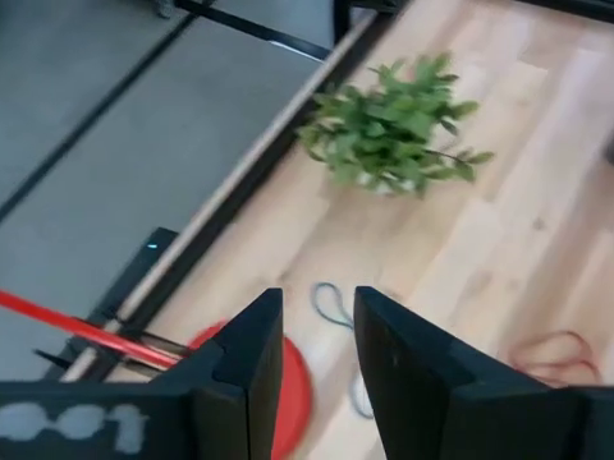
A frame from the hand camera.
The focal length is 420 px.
* **camera range to pixel column 498, row 63 (centimeters):** 57
* **sensor-to-pixel column 612, row 166 distance (centimeters):** 48
* **distance camera to pixel column 563, row 390 (centimeters):** 4
* **estimated 3D distance, pixel column 563, row 390 to pixel column 278, row 157 (centimeters):** 52
* **pixel column 366, row 155 vs pixel column 278, row 157 closest:** pixel column 366, row 155
